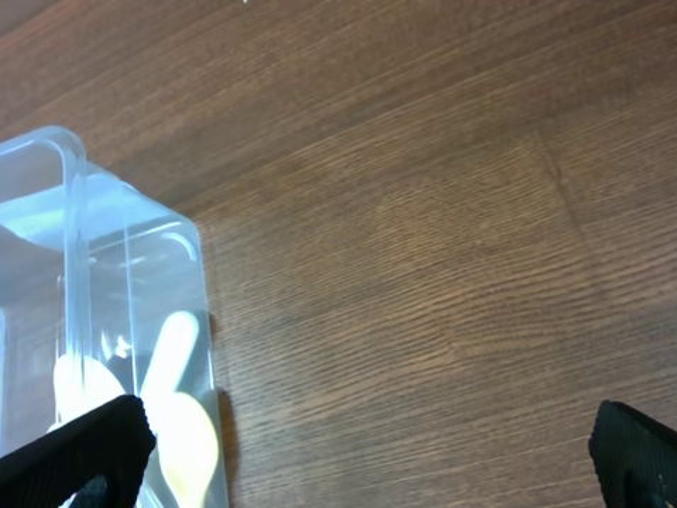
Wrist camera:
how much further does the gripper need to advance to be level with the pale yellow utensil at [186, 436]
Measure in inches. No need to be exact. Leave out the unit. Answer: 4
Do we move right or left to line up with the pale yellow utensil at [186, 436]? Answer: left
